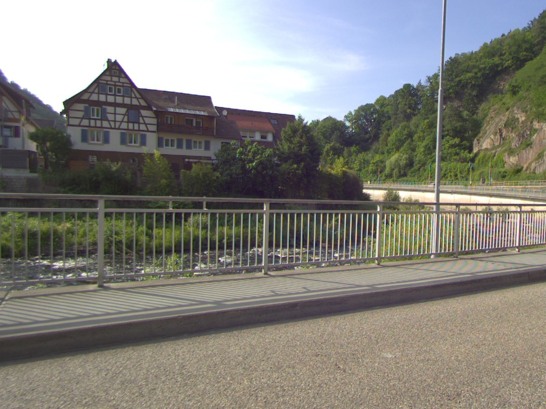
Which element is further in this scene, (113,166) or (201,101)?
(201,101)

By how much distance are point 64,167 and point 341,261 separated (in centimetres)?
4155

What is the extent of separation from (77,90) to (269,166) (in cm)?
2174

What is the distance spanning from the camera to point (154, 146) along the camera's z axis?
163 ft

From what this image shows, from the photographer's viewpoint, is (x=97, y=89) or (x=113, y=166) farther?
(x=97, y=89)

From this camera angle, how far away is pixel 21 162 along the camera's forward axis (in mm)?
41693

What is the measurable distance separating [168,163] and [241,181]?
367 inches

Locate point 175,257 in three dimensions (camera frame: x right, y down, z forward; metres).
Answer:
(-1.60, 0.84, 6.96)

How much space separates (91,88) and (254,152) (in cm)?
1878

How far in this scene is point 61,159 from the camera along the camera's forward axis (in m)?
42.4

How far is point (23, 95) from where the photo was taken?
50422 mm

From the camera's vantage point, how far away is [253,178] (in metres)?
47.8

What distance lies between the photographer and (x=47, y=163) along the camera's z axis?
146 feet

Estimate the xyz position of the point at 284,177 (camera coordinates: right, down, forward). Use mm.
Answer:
(1592, -3329, 50711)

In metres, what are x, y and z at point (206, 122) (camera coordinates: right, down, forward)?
(-8.10, -9.69, 50.54)

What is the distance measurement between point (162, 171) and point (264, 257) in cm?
3826

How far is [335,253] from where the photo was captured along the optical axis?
24.0 ft

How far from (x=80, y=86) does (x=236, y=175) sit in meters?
19.9

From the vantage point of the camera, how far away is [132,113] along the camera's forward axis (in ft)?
158

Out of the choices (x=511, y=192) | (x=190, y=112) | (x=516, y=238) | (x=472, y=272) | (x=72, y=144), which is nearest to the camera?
(x=472, y=272)

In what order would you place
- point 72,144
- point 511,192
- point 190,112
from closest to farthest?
point 72,144, point 190,112, point 511,192

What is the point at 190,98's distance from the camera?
52.2 meters

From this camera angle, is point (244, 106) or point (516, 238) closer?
point (516, 238)
